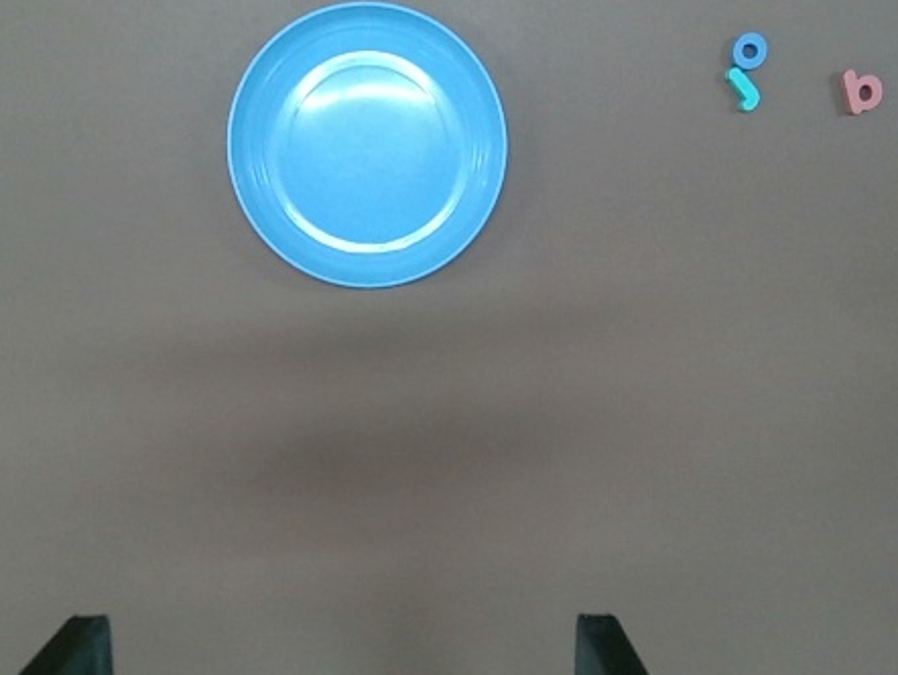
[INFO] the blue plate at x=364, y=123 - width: 19.6 cm
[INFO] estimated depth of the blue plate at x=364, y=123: 56.9 cm
